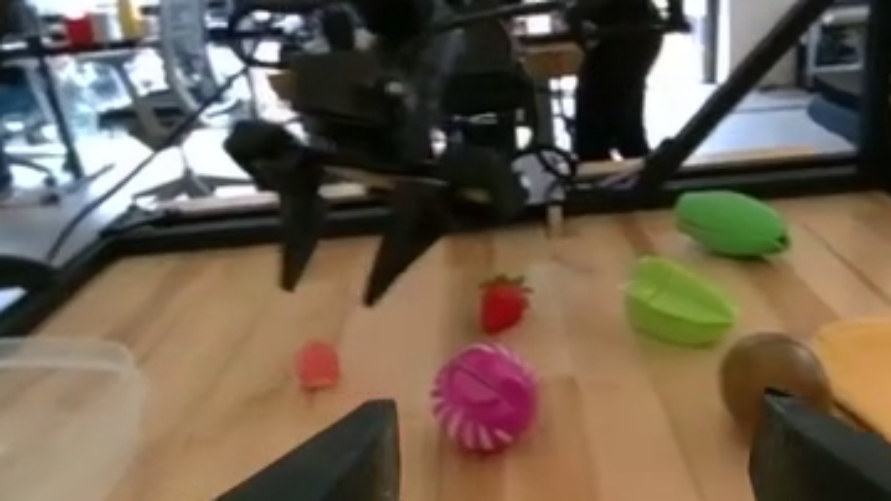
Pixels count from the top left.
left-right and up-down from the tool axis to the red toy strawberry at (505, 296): 4 mm left, 134 mm down.
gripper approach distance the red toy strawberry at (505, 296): 416 mm.
